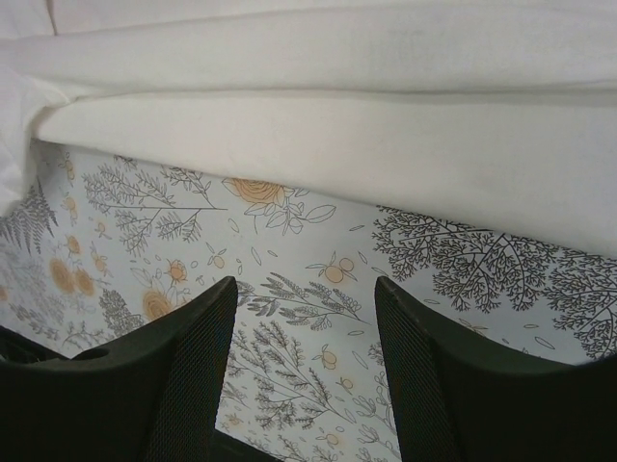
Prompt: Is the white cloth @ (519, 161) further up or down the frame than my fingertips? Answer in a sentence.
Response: In the frame, the white cloth @ (519, 161) appears further up.

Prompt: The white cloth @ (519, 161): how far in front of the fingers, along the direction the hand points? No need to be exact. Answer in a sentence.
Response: In the pointing direction, the distance still to close between the jaws and the white cloth @ (519, 161) is 4 centimetres.

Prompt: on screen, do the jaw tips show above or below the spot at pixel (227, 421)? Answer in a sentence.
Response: The jaw tips appear above the spot at pixel (227, 421) in the camera image.

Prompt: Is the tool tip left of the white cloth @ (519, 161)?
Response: yes

